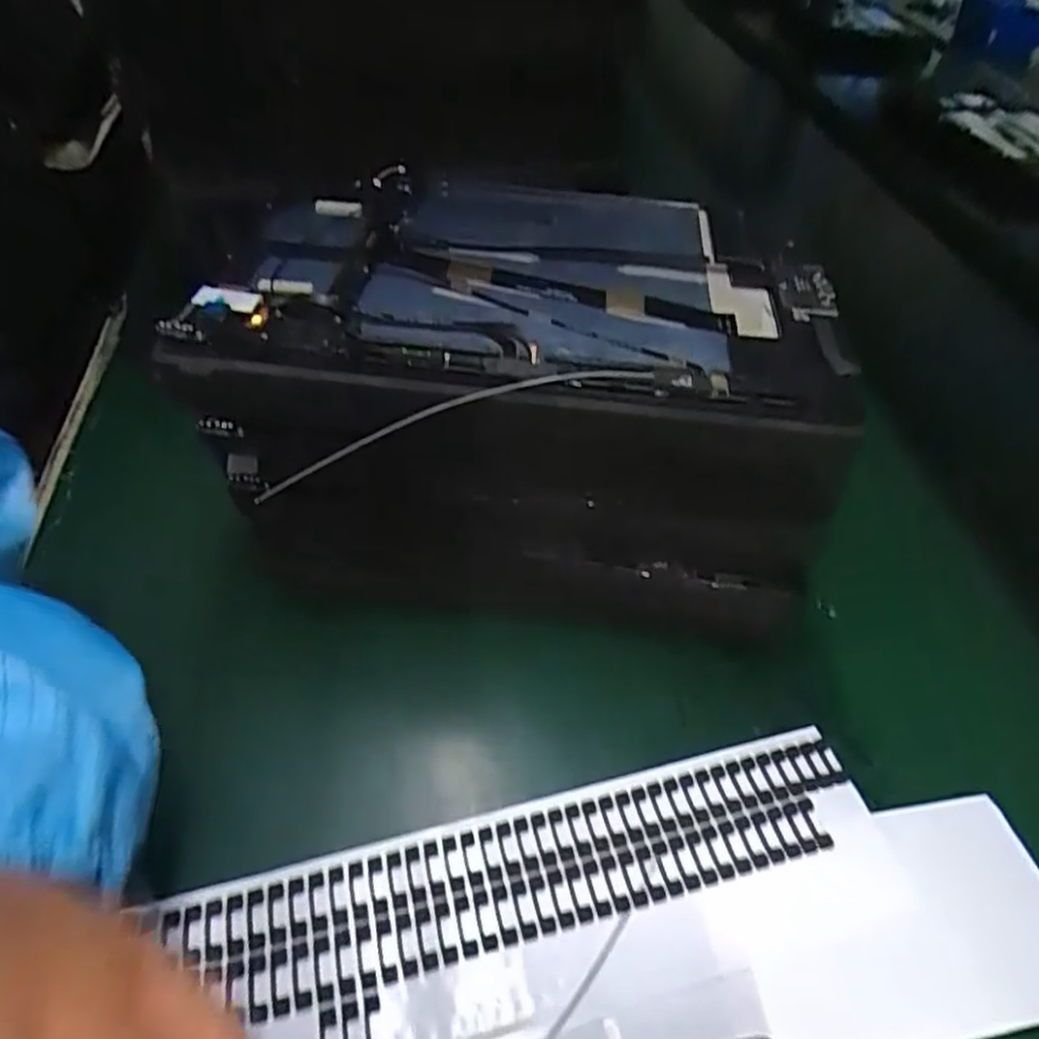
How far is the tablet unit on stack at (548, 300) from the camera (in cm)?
28.5
